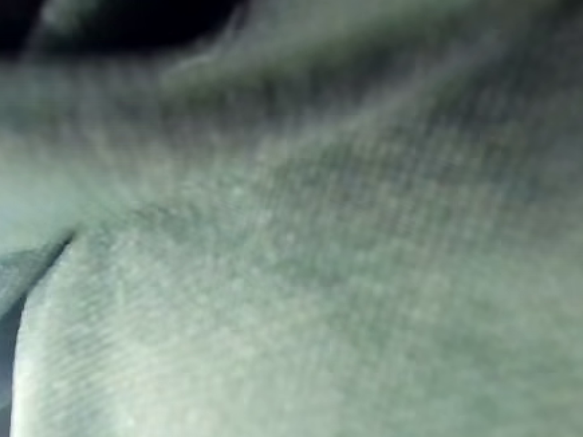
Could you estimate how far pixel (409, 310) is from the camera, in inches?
approximately 2.3 inches
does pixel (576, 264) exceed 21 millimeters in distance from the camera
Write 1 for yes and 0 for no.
1
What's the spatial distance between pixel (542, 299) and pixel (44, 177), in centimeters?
approximately 5.8 centimeters
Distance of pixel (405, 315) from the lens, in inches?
approximately 2.3 inches
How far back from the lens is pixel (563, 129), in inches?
approximately 2.3 inches
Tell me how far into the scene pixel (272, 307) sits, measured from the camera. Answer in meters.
approximately 0.058 meters
